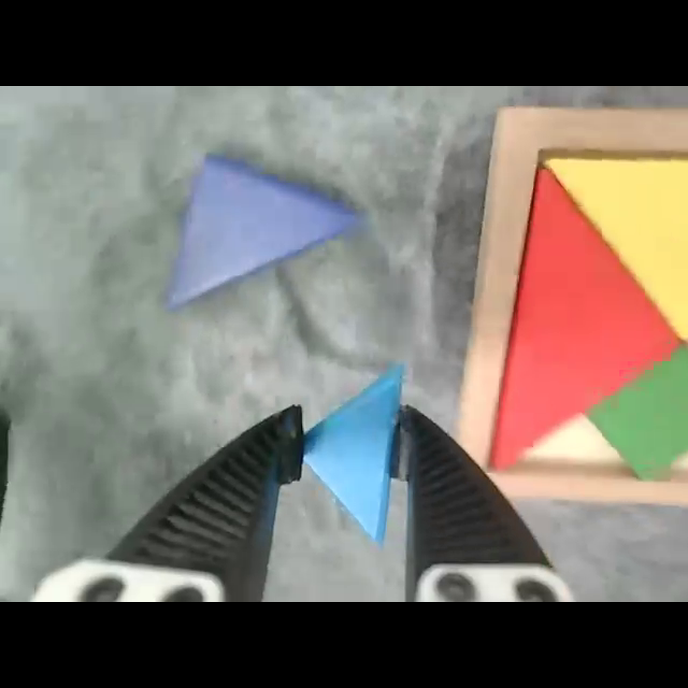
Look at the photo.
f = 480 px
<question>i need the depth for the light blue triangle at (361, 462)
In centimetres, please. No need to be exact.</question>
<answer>12 cm</answer>
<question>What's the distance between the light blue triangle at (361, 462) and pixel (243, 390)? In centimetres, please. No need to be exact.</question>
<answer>6 cm</answer>
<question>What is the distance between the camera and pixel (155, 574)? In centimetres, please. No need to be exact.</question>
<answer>7 cm</answer>
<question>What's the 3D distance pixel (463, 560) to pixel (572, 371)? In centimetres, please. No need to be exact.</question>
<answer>9 cm</answer>
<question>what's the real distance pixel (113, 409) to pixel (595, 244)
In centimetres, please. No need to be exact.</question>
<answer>16 cm</answer>
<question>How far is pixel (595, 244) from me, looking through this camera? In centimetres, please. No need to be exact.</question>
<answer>13 cm</answer>
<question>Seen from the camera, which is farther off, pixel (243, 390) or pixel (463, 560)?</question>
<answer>pixel (243, 390)</answer>
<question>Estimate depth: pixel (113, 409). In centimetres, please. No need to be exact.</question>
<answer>17 cm</answer>
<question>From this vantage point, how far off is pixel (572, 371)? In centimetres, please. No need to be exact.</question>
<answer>15 cm</answer>
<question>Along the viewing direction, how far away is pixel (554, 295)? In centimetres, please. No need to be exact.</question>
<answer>14 cm</answer>
